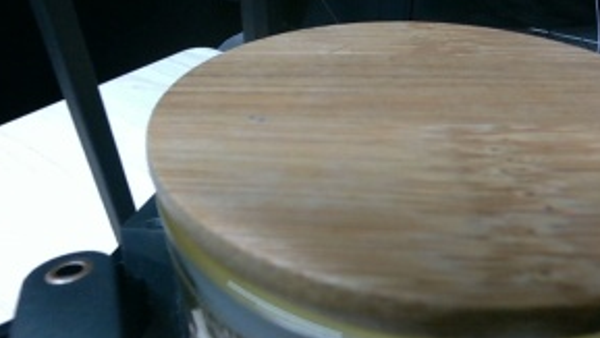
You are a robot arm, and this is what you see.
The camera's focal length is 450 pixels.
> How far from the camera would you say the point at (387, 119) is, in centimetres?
7.4
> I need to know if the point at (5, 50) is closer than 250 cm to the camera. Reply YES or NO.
YES.
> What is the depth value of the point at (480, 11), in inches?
78.7
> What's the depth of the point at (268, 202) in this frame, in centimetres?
5.9
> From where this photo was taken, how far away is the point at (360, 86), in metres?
0.085
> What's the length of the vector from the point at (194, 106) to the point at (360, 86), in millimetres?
30
